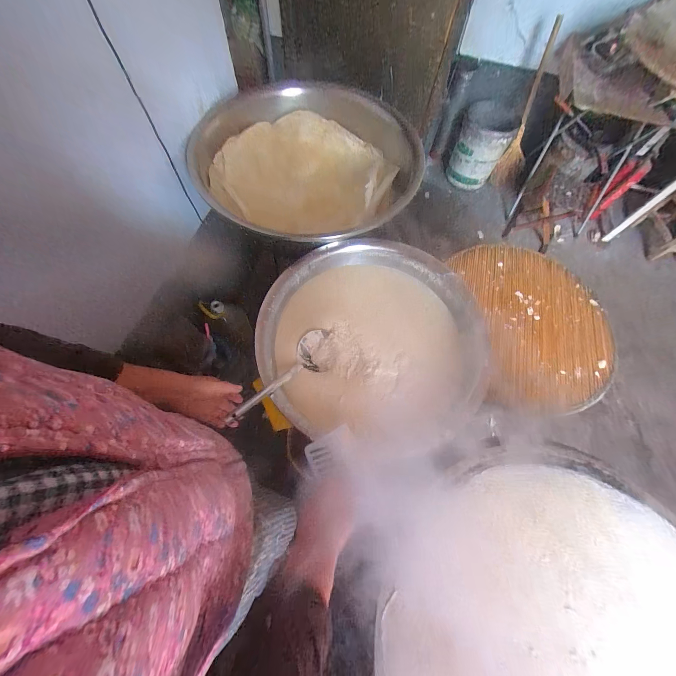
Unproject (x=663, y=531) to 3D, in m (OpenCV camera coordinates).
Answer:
(0.590, 0.351, 0.514)

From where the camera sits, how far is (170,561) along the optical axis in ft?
0.643

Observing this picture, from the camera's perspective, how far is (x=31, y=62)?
1.724 feet

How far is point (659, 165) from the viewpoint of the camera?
1.595m

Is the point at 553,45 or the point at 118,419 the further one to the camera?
the point at 553,45

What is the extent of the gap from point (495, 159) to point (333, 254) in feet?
5.157

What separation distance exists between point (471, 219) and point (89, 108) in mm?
1797

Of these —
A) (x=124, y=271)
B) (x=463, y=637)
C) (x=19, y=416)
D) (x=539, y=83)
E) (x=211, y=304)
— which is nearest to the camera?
(x=19, y=416)

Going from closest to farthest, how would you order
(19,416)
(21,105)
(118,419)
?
(19,416), (118,419), (21,105)

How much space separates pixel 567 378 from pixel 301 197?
103.4 centimetres

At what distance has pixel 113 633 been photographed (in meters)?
0.142

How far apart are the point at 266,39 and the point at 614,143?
2.139m

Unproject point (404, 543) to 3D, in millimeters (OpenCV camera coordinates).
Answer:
(113, 352, 486)

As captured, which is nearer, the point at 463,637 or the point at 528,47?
the point at 463,637

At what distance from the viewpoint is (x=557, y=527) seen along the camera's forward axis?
19.85 inches

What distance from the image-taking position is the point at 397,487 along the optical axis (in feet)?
1.744

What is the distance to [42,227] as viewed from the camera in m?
0.766

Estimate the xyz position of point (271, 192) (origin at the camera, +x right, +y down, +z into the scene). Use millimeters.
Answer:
(-231, -507, 989)

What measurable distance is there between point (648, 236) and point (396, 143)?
1649mm

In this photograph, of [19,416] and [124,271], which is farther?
[124,271]

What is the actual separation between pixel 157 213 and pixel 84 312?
17.97 inches

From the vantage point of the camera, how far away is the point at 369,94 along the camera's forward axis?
103.9 centimetres

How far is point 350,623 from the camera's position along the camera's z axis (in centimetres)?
43.7
